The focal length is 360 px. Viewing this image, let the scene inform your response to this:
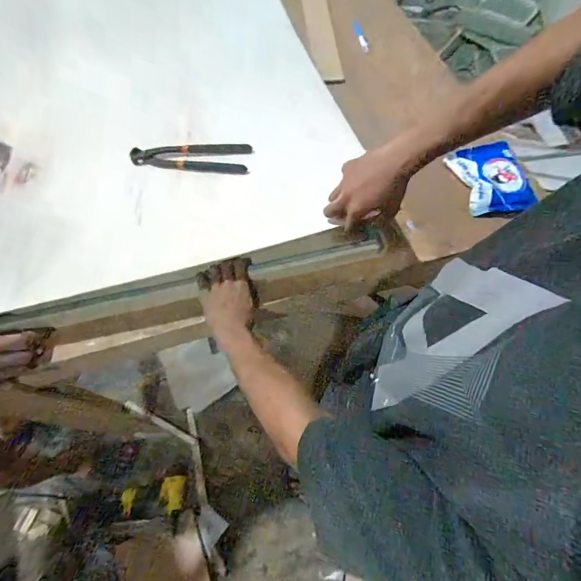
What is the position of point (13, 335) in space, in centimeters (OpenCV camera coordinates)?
(-42.6, 6.9, 55.7)

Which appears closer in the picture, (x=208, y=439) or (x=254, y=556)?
(x=254, y=556)

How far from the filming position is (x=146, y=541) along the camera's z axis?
114.5 centimetres

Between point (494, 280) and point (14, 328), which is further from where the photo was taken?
point (14, 328)

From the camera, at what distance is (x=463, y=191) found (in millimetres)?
743

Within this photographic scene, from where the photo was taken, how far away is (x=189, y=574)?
112.1cm

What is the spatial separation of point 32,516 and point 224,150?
4.332 ft

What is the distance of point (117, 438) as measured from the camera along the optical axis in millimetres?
1278

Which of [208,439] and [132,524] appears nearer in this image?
[132,524]

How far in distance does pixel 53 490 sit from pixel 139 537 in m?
0.319

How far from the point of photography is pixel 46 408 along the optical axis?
120.7 centimetres

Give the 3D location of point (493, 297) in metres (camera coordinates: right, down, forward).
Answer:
(0.157, 0.005, 0.279)

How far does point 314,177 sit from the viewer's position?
0.990 metres

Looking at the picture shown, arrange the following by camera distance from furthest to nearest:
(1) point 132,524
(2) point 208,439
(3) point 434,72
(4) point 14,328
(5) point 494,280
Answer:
(2) point 208,439, (1) point 132,524, (3) point 434,72, (4) point 14,328, (5) point 494,280

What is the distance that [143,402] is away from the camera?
1331 millimetres

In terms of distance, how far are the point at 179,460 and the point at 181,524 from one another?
7.65 inches

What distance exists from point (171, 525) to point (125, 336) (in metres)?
0.904

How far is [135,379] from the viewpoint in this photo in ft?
4.399

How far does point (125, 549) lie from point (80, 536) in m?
0.148

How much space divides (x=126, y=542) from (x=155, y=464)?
22.8cm

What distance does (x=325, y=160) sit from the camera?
0.956 metres

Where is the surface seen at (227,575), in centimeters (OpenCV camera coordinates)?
(-19.8, 89.6, 113.6)

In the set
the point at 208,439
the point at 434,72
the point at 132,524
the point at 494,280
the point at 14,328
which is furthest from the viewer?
the point at 208,439
